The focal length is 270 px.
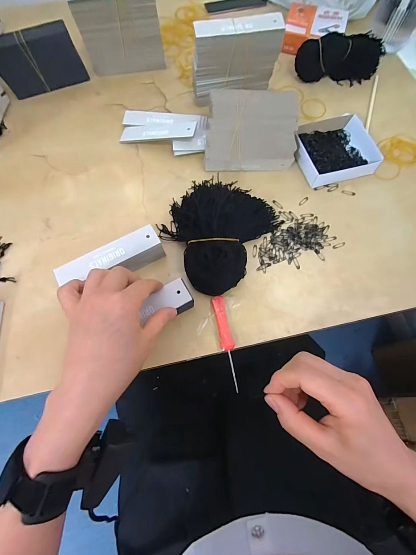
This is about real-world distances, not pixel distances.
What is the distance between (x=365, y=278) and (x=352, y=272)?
0.02 m

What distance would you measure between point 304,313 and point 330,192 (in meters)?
0.20

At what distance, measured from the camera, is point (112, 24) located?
0.42 meters

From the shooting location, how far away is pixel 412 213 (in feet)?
1.27

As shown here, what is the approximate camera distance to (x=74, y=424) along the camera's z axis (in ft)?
0.64

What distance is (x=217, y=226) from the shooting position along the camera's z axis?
1.086 ft

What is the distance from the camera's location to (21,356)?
0.31 m

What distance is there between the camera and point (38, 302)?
1.104ft

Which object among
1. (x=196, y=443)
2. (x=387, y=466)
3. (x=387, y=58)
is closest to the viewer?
(x=387, y=466)

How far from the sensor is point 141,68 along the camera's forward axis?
485 millimetres

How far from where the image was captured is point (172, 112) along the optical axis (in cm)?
46.2

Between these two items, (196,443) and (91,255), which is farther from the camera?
(196,443)

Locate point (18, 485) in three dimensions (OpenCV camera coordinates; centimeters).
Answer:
(-13.2, 14.5, 18.5)

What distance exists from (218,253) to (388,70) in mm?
515

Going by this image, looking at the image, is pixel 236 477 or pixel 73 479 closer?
pixel 73 479

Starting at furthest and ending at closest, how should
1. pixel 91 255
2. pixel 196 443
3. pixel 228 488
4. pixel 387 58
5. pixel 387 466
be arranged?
pixel 387 58, pixel 196 443, pixel 228 488, pixel 91 255, pixel 387 466

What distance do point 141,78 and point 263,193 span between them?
328 millimetres

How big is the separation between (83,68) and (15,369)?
0.50 meters

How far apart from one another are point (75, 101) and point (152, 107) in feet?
0.45

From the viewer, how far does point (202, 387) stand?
477mm

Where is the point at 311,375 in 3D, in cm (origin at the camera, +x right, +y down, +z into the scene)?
(8.7, 8.2, 22.3)

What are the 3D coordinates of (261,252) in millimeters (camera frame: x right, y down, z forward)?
(72, -33, 358)
